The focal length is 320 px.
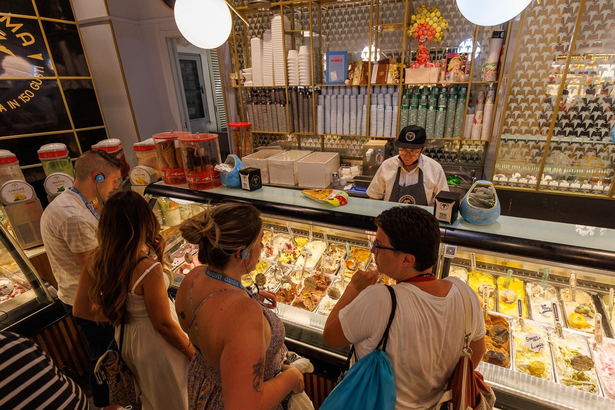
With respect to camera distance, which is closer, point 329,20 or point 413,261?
point 413,261

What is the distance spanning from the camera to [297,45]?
19.7 feet

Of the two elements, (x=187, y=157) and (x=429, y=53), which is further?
(x=429, y=53)

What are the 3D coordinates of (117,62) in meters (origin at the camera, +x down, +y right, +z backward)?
(-2.76, -3.67, -6.50)

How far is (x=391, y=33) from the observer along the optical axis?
5.40m

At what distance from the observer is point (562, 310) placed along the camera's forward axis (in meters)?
2.20

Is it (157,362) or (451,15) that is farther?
(451,15)

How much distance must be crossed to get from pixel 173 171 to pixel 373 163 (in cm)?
329

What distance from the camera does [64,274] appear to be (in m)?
2.58

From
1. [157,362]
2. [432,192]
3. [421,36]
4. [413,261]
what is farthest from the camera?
[421,36]

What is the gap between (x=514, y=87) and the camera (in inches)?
174

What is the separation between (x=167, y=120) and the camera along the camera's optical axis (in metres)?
7.43

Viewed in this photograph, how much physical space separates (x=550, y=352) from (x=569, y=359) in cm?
10

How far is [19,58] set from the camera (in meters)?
5.86

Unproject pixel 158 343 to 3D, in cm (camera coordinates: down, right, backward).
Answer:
(86, -92, -202)

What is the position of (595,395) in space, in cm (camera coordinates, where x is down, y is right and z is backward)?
(106, 161, -171)

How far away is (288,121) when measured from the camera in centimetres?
600

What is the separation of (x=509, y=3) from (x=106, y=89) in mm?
7204

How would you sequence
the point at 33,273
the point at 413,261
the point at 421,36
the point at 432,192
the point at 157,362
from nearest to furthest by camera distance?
the point at 413,261
the point at 157,362
the point at 33,273
the point at 432,192
the point at 421,36

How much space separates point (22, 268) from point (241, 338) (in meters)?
2.66

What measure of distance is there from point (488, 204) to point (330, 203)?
3.42ft

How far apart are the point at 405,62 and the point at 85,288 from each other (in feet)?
17.4

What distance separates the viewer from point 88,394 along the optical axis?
10.9ft
